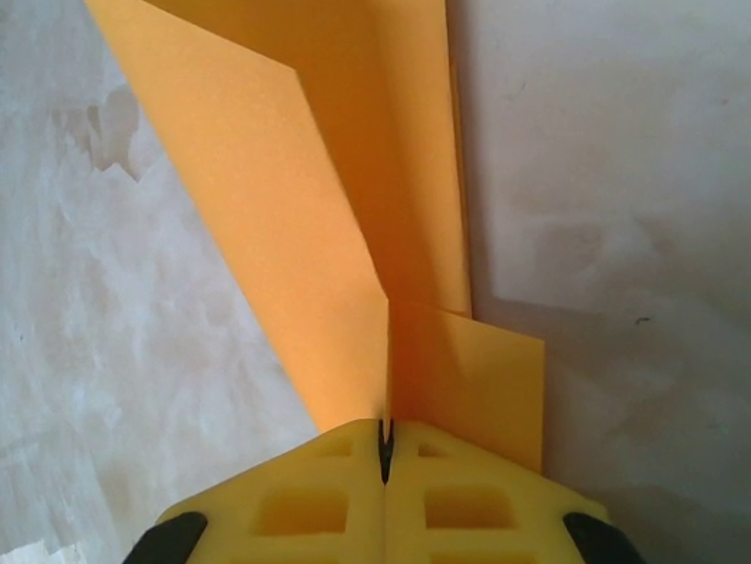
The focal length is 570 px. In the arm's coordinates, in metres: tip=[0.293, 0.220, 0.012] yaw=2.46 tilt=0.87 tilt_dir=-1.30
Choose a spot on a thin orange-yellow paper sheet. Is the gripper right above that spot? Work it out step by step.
Thin orange-yellow paper sheet: pixel (312, 174)
Where the gripper would land: (407, 444)
Offset right in the picture ≈ -0.007 m
Offset up in the picture ≈ 0.045 m
Picture right, in the arm's axes = (cos(yaw), sin(yaw)) = (cos(2.46), sin(2.46)) = (-0.777, 0.630)
Picture up, in the arm's axes = (-sin(yaw), cos(yaw)) = (-0.630, -0.777)
Move = offset right * picture right + offset up * picture up = -0.007 * (-0.777, 0.630) + 0.045 * (-0.630, -0.777) = (-0.023, -0.039) m
Goal = tip + move = (0.293, 0.220) + (-0.023, -0.039) = (0.270, 0.181) m
Length of the move = sqrt((-0.023)^2 + (-0.039)^2) = 0.045 m
Lined up (within 0.02 m)? 0.045 >= 0.02, so no
